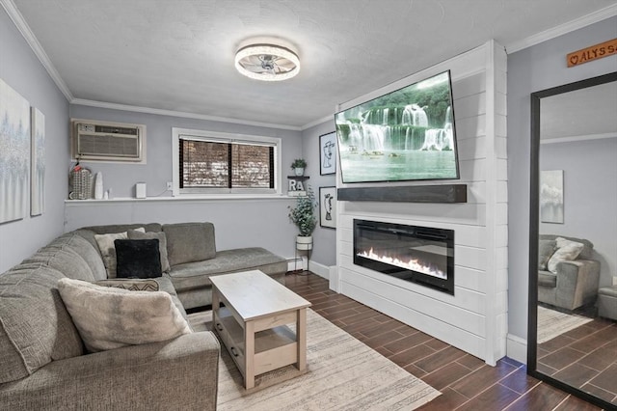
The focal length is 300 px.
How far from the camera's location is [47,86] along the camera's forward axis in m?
2.70

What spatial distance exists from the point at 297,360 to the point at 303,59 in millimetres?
2482

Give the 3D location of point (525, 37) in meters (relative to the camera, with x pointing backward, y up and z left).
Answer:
(-2.25, 1.27, -1.64)

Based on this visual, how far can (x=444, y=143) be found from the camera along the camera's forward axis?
8.37 ft

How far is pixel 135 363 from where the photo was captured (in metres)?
1.23

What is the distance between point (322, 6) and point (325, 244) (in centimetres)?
344

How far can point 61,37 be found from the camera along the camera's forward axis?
2230 millimetres

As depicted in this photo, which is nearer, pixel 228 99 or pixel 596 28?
pixel 596 28

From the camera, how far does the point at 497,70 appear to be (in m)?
2.36

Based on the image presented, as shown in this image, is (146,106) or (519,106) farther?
(146,106)

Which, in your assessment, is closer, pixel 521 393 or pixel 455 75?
pixel 521 393

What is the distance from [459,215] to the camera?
8.54 feet

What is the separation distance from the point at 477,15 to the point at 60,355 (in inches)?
117

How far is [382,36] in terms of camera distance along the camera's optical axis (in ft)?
7.40

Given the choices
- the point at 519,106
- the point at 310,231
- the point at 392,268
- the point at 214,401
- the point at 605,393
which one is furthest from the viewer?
the point at 310,231

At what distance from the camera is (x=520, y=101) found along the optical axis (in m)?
2.33

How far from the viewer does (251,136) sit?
15.7 ft

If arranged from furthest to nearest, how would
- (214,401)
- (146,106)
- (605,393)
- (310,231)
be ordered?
(310,231) → (146,106) → (605,393) → (214,401)

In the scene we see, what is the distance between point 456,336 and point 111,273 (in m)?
3.35

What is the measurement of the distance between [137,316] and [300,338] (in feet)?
4.10

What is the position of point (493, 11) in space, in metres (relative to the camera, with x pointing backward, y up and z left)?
(-1.94, 1.27, -1.21)

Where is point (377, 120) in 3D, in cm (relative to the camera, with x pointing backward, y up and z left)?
(-317, 91, -74)

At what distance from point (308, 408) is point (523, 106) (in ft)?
8.78
